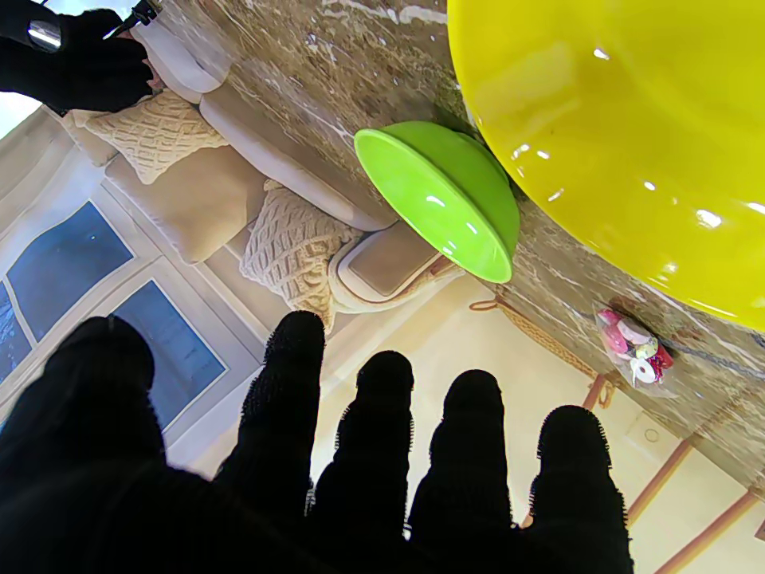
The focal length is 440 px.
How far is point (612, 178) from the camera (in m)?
0.155
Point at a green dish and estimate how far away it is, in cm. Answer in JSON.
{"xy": [438, 178], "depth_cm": 24.3}
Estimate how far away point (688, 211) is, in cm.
14.5
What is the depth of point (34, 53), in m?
0.268
